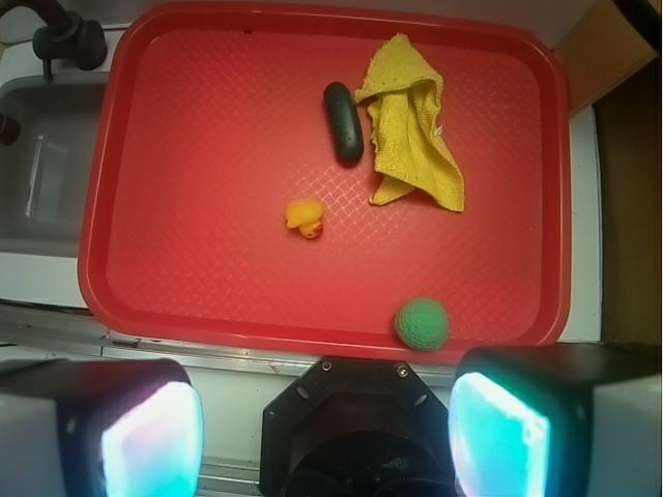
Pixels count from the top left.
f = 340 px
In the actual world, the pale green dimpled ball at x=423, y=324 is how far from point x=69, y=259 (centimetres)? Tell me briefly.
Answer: Roughly 30.5 cm in a straight line.
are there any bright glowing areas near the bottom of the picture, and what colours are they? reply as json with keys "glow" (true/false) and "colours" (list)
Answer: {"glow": true, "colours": ["white", "pink", "cyan"]}
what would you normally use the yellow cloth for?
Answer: wiping and cleaning surfaces
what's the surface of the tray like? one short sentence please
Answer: it has a fine criss-cross textured pattern all over its base.
